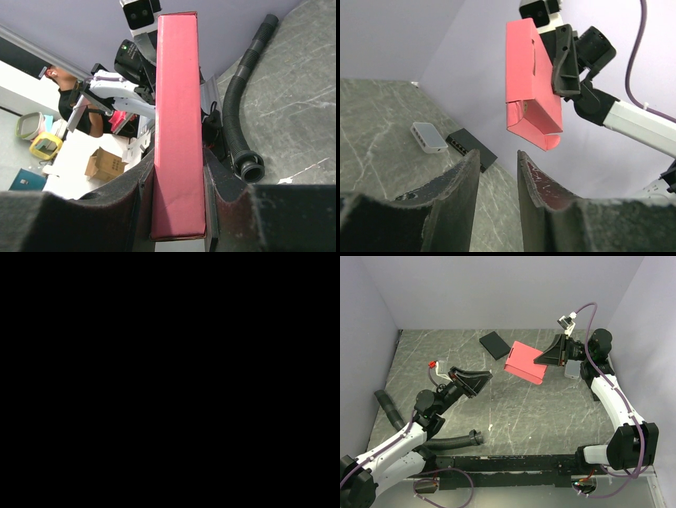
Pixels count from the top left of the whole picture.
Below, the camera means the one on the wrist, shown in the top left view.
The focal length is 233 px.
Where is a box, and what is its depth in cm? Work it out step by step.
Pixel: (177, 118)
Edge pixels: (156, 126), (201, 125)
Size in pixels = √((201 − 156)² + (126 − 125)²) = 45 px
True size ≈ 2.3 cm
Distance from the camera = focal length × true size / size in pixels = 233 × 2.3 / 45 = 11.9 cm
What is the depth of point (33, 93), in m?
2.837
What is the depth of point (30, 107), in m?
2.905
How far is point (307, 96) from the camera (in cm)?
53.2
